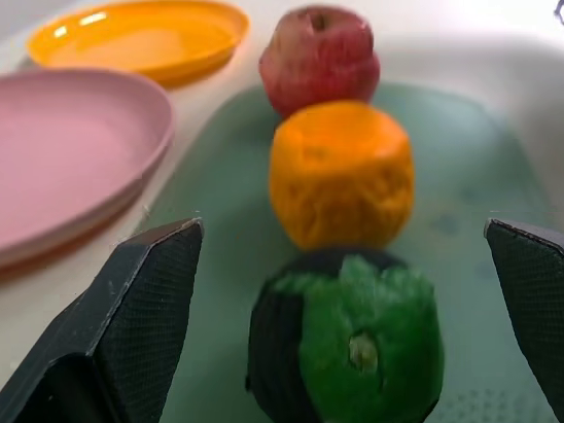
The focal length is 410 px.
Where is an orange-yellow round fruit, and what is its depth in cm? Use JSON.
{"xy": [342, 169], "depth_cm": 15.3}
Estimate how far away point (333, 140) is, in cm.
16.4
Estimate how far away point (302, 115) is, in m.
0.180
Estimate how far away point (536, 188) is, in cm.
22.7
